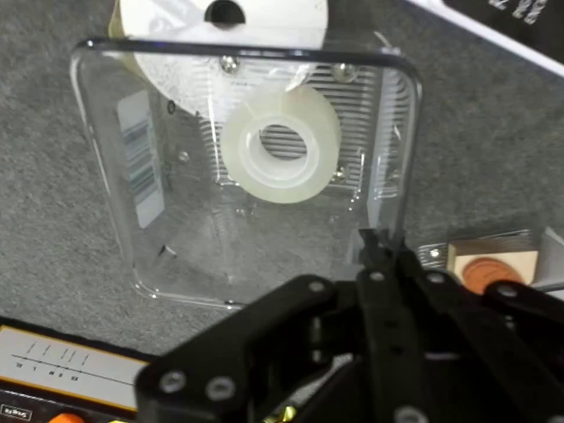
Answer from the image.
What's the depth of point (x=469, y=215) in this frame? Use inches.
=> The camera is 11.2 inches from point (x=469, y=215).
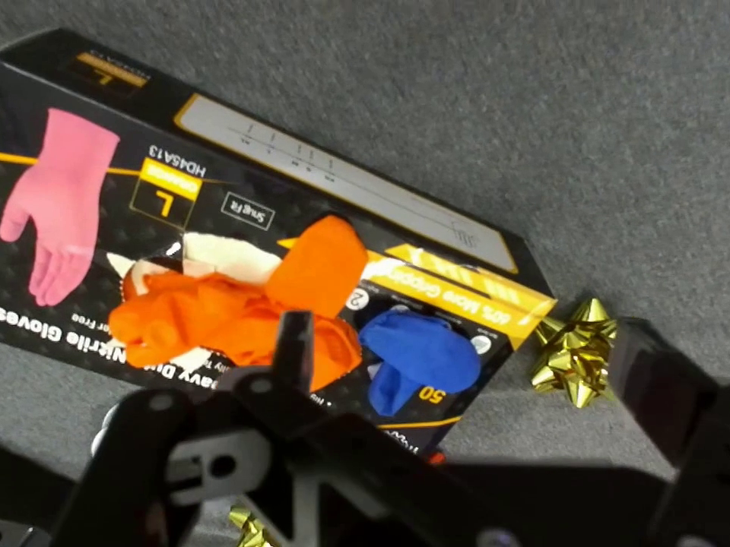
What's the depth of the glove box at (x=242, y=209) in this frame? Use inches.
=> The camera is 8.8 inches from the glove box at (x=242, y=209).
